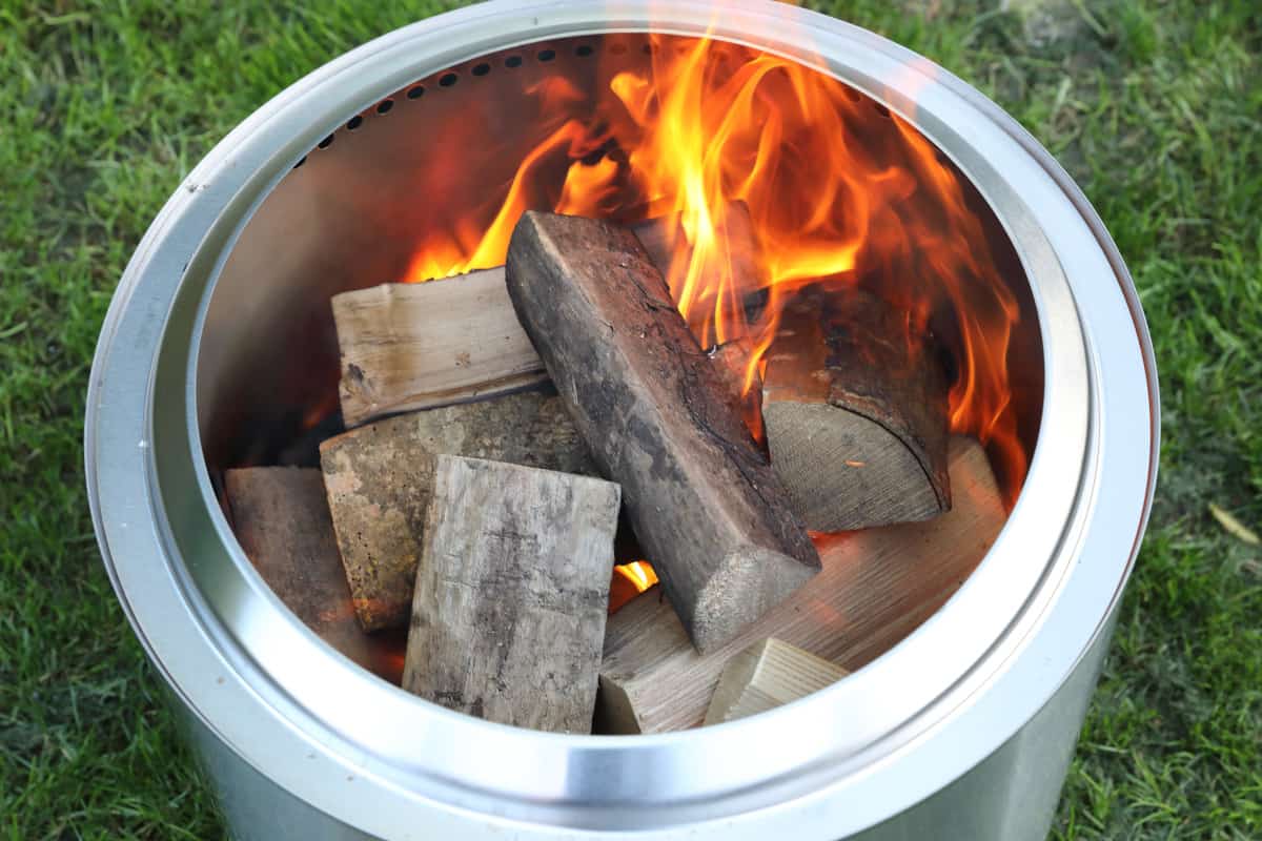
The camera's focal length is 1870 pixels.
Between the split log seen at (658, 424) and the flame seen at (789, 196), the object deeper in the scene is the flame.
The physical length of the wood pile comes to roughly 38.4 cm.
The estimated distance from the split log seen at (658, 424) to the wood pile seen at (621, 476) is 3.3 cm.
